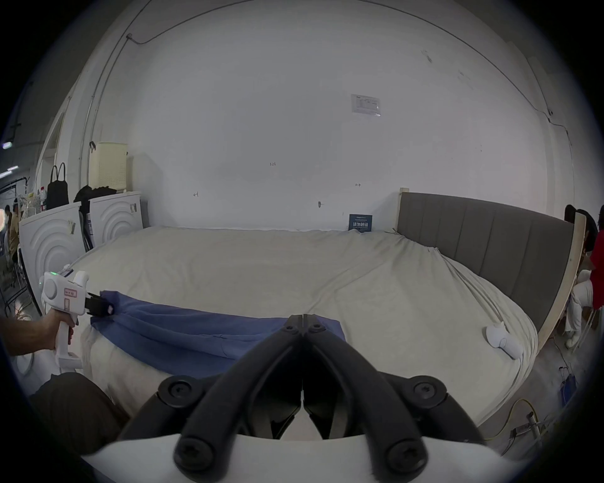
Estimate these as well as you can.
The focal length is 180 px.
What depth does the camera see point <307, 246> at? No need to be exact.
85 centimeters
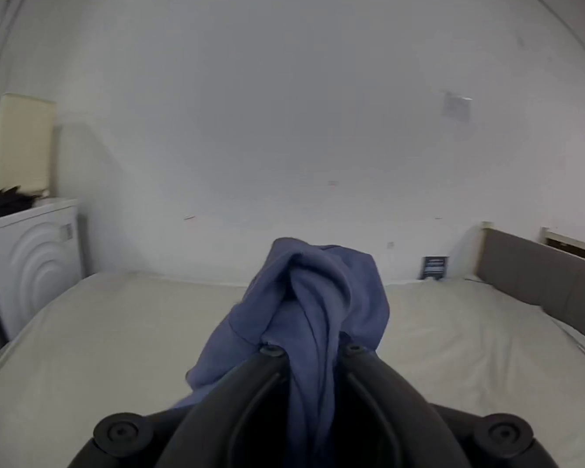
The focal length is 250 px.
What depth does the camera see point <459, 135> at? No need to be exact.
68 centimeters
